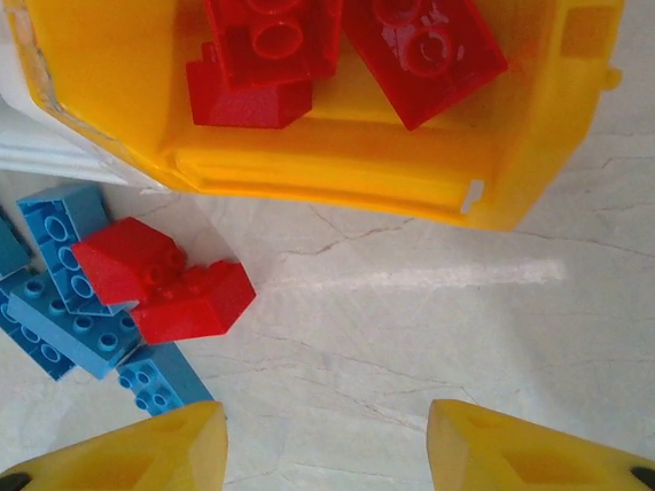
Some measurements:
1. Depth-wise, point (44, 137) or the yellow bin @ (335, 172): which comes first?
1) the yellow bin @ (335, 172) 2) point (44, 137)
1
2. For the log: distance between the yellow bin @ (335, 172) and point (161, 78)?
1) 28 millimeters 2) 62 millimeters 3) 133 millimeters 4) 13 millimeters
2
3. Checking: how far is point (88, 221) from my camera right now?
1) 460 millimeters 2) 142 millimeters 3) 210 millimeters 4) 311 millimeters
3
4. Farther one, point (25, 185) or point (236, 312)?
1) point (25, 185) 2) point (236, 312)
1
